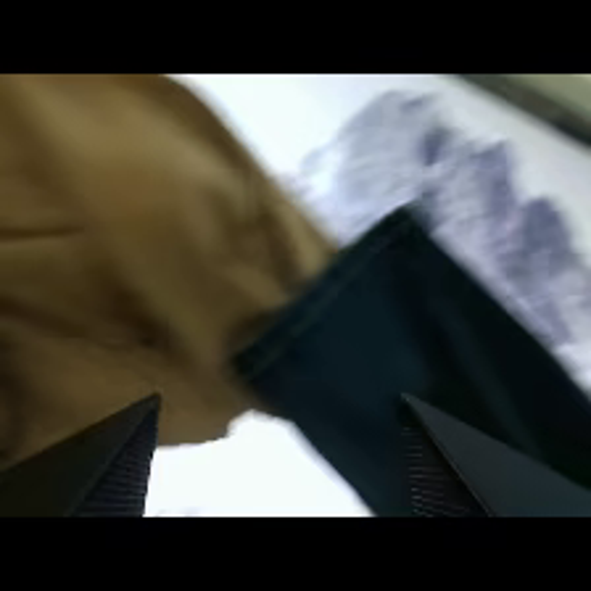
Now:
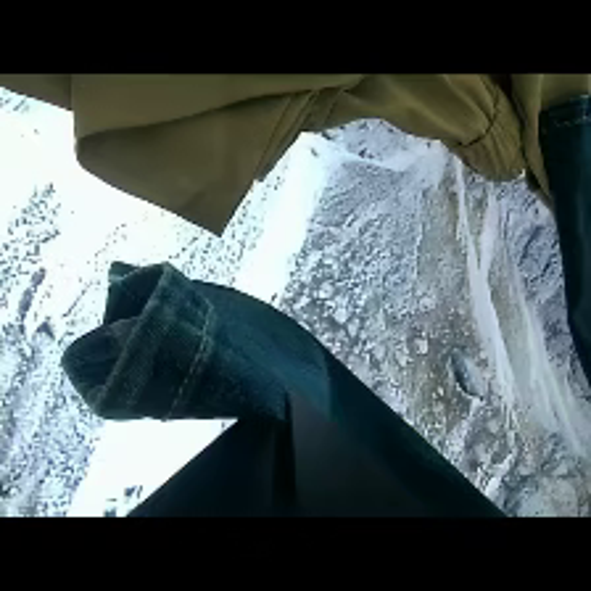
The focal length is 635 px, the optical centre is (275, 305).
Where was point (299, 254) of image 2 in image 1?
out of view
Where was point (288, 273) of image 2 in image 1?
out of view
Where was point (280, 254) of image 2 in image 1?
out of view
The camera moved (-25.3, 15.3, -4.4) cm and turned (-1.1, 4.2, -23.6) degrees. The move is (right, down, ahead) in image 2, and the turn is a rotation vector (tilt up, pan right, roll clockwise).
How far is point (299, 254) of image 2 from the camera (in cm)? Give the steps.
Match in image 1: out of view, so can't triangulate
Depth by eye ≈ 41.1 cm
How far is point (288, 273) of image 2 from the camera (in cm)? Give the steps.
Match in image 1: out of view, so can't triangulate
Depth by eye ≈ 40.7 cm
